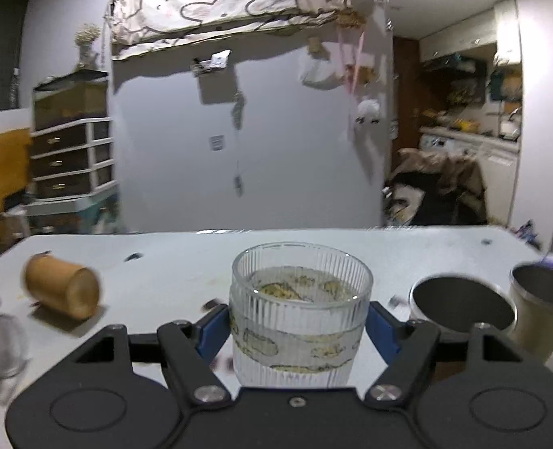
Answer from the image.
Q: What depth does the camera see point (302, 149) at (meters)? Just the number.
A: 1.12
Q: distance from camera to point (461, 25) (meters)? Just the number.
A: 1.79
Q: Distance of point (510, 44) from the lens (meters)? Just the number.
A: 1.24
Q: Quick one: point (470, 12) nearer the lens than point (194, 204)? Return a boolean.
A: False
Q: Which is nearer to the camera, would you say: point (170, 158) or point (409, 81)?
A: point (170, 158)
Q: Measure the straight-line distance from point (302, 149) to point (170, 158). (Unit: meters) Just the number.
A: 0.53
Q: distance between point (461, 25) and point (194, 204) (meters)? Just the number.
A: 2.57
